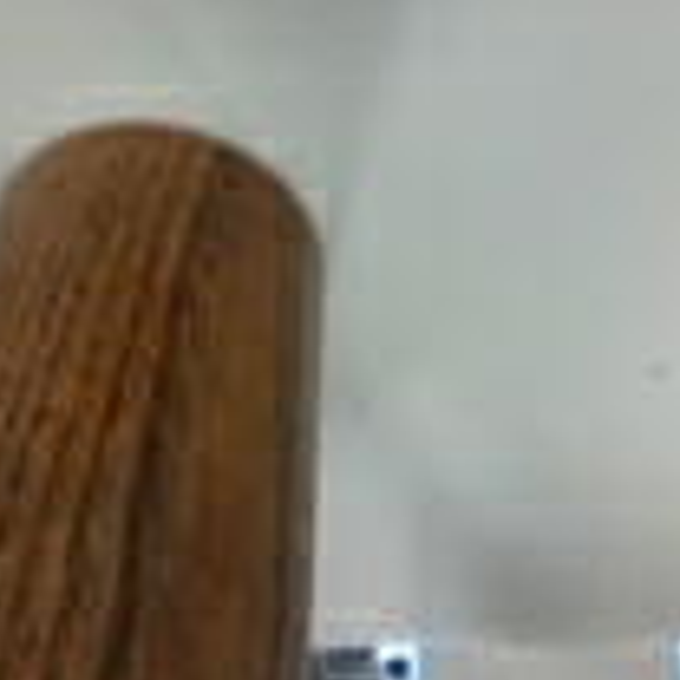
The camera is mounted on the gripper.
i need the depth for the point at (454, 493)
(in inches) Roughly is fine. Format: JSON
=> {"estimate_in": 13}
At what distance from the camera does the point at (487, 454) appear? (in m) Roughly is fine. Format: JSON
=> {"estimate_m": 0.32}
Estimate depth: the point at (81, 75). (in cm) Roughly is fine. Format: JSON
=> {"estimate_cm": 24}
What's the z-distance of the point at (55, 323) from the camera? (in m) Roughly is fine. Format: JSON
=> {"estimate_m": 0.19}
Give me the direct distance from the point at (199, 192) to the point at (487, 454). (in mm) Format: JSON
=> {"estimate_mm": 139}
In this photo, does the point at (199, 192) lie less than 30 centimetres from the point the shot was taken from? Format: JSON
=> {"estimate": true}
